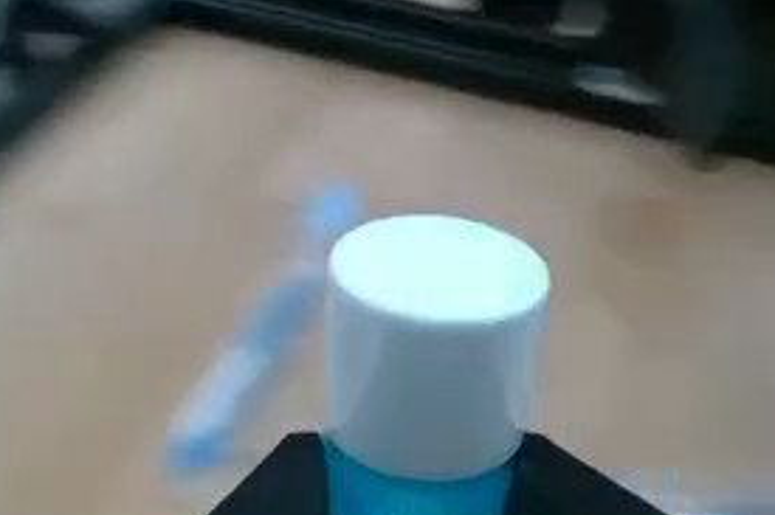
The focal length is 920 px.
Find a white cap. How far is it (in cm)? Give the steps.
Position in the image: (441, 282)
Opposite edges: (429, 480), (442, 218)
Span in pixels = √((442 − 429)² + (480 − 218)²) = 262 px
Real span ≈ 2.6 cm
Distance = focal length × real span / span in pixels = 920 × 2.6 / 262 = 9.1 cm
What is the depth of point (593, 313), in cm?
41.9
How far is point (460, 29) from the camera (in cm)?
58.8
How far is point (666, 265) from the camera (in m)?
0.447
